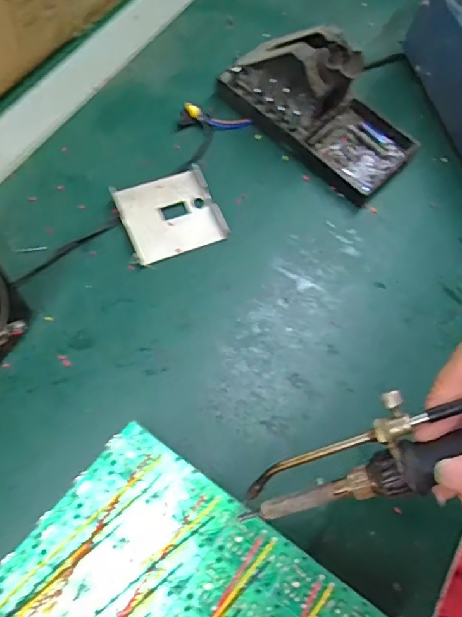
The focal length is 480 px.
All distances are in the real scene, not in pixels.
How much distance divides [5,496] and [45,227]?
0.613 ft

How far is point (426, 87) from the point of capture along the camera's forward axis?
449 millimetres

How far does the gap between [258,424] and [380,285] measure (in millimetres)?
139

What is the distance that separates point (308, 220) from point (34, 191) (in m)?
0.21

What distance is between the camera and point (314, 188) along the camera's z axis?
0.40 m

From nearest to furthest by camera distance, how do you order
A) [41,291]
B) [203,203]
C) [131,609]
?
[131,609] → [41,291] → [203,203]

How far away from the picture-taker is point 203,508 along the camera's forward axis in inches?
9.91

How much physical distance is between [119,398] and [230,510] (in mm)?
104

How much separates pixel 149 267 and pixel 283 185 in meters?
0.13

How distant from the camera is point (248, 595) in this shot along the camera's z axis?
0.24m

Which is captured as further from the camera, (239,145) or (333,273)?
(239,145)

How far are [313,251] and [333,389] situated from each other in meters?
0.11

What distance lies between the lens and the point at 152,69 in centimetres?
43.3

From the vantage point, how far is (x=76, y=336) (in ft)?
1.07

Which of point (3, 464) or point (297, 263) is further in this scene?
point (297, 263)

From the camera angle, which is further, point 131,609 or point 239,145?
point 239,145

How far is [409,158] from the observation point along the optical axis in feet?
1.33

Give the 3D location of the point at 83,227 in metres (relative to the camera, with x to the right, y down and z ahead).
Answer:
(-0.111, -0.061, 0.364)

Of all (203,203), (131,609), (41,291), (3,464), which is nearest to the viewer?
(131,609)

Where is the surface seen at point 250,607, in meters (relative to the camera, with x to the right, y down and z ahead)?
(0.010, 0.146, 0.237)

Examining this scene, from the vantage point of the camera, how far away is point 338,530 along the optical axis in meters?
0.29

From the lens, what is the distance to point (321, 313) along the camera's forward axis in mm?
350

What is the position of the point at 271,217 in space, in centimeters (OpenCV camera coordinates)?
(3.2, -7.2, 38.1)
